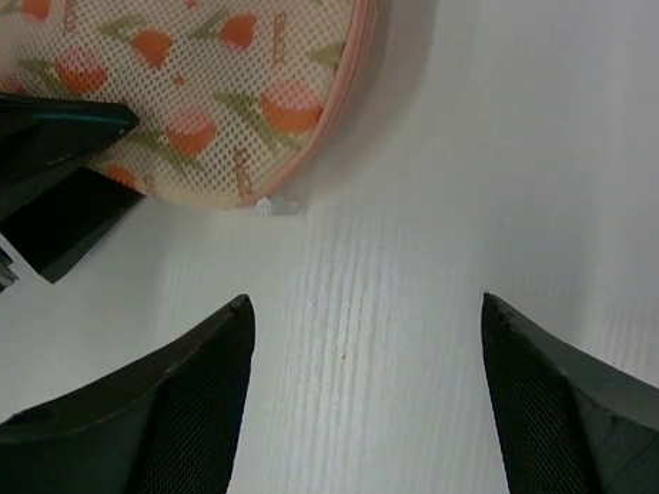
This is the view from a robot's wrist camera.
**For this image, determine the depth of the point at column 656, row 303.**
about 8.6 in

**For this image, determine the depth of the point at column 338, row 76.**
about 9.2 in

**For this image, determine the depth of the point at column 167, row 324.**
about 11.9 in

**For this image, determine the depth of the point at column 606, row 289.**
about 8.8 in

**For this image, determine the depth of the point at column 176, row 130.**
about 10.1 in

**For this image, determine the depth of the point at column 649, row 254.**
about 8.6 in

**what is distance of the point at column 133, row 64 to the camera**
about 10.5 in

